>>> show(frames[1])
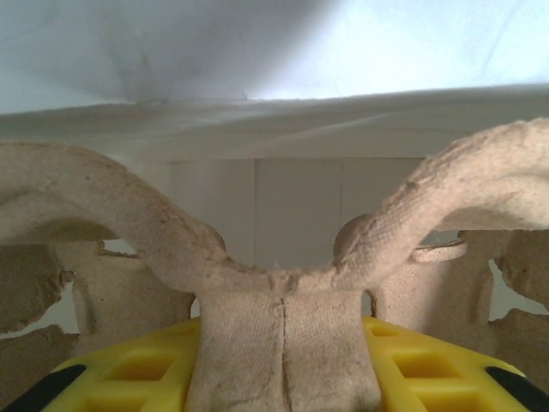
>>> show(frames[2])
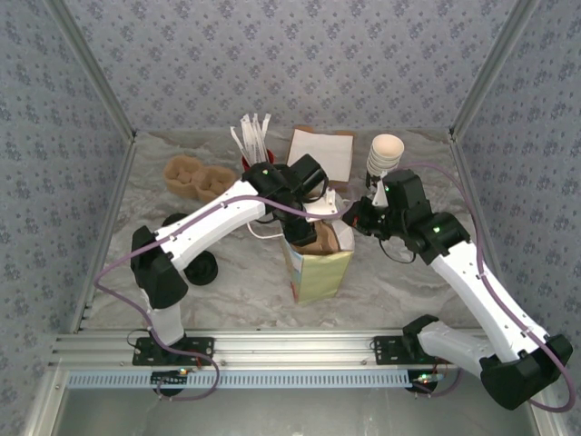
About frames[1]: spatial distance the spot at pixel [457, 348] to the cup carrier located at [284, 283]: 41 millimetres
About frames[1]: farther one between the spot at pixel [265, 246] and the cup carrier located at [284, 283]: the spot at pixel [265, 246]
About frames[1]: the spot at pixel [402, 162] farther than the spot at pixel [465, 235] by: 172 millimetres
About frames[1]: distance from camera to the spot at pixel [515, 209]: 77 millimetres
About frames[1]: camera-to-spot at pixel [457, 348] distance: 69 millimetres
